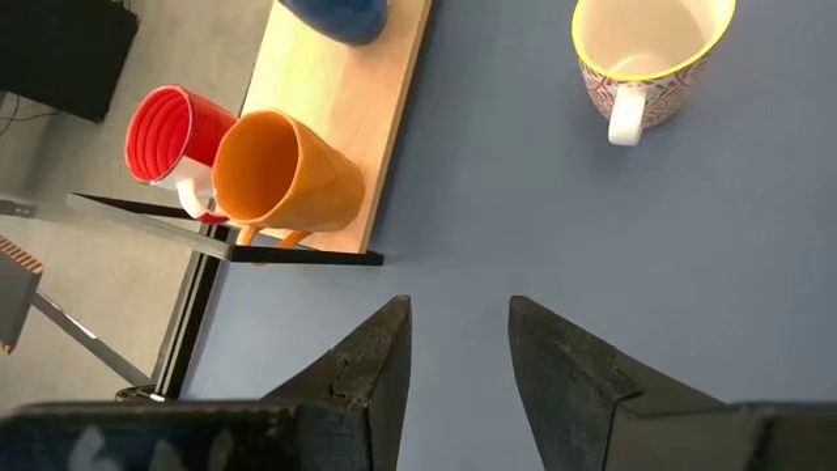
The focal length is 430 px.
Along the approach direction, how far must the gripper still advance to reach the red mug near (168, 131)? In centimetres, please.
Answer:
28.8 centimeters
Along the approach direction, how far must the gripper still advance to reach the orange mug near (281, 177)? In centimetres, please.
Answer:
25.9 centimeters
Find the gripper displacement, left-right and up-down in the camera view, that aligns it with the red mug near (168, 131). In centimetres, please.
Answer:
23.8 centimeters to the left, 1.8 centimeters up
